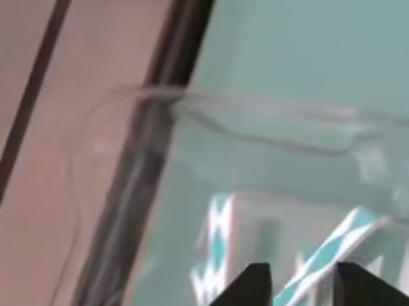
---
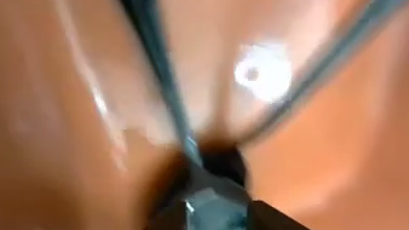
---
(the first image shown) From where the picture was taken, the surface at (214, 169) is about 32 cm away.
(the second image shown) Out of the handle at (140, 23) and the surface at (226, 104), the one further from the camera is the surface at (226, 104).
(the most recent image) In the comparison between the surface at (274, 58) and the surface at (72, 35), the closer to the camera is the surface at (72, 35).
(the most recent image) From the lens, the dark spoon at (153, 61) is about 13 cm away.
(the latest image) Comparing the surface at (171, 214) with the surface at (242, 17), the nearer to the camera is the surface at (171, 214).
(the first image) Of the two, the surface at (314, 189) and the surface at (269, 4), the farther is the surface at (269, 4).
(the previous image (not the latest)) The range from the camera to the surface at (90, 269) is 33 cm.
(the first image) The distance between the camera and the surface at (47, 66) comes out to 181 cm.
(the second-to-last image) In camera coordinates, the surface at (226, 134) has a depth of 32 cm.
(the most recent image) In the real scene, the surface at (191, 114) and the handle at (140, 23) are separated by 4 cm, point to point.
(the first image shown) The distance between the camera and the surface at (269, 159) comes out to 30 cm.
